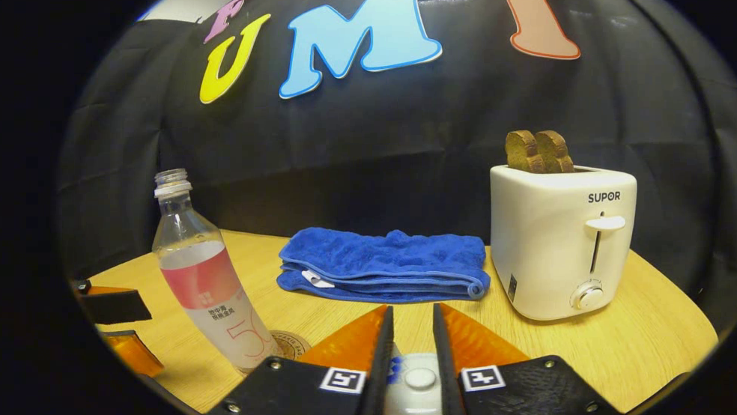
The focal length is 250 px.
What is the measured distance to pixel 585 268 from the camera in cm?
13.6

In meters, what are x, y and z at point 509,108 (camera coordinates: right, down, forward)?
(0.229, -0.191, 0.320)

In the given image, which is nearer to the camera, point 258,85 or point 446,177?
point 446,177

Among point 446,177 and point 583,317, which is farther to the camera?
point 446,177

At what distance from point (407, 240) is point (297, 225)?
0.27m

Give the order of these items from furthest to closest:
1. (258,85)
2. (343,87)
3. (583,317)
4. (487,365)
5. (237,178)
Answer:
(237,178)
(258,85)
(343,87)
(583,317)
(487,365)

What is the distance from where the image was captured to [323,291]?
29.9 cm

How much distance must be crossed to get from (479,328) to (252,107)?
64.1 cm

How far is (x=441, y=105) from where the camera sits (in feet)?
1.17

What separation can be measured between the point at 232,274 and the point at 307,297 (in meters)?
0.17

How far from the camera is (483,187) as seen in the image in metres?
0.37

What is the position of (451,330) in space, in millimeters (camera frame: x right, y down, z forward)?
(37, 68, 97)

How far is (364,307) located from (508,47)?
0.53 m

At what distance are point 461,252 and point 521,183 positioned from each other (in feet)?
0.57

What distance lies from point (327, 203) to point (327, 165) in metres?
0.09

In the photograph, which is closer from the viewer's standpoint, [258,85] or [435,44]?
[435,44]

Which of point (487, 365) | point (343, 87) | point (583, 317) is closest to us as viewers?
point (487, 365)

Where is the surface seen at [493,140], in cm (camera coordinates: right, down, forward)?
(20.4, -12.8, 34.3)

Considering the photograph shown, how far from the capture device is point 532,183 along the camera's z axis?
163 mm

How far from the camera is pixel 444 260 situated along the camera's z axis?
0.32 meters

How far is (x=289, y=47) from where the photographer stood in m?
0.44

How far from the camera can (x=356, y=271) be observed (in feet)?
1.02

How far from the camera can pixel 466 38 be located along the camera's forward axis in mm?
304
